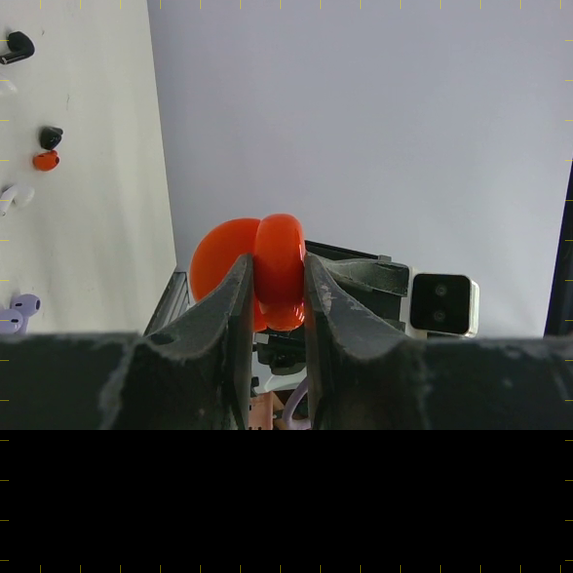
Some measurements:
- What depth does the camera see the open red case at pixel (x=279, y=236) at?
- The depth at the open red case at pixel (x=279, y=236) is 14.6 centimeters.
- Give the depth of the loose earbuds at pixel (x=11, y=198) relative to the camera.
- The loose earbuds at pixel (x=11, y=198) have a depth from the camera of 24.5 centimeters.
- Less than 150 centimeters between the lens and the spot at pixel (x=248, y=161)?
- Yes
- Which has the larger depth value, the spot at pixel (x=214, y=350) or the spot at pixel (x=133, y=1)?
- Of the spot at pixel (x=214, y=350) and the spot at pixel (x=133, y=1), the one sitting further away is the spot at pixel (x=133, y=1).
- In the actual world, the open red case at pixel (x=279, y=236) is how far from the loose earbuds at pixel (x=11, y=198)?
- The estimated distance from the loose earbuds at pixel (x=11, y=198) to the open red case at pixel (x=279, y=236) is 20.4 centimeters.
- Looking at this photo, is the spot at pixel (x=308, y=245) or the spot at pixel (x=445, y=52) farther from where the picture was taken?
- For the spot at pixel (x=308, y=245) versus the spot at pixel (x=445, y=52), the deeper object is the spot at pixel (x=445, y=52).
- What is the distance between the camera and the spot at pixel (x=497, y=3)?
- Measured from the camera, the spot at pixel (x=497, y=3) is 75.8 centimeters away.
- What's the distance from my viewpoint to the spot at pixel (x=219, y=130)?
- Looking through the camera, the spot at pixel (x=219, y=130) is about 77.6 centimeters away.
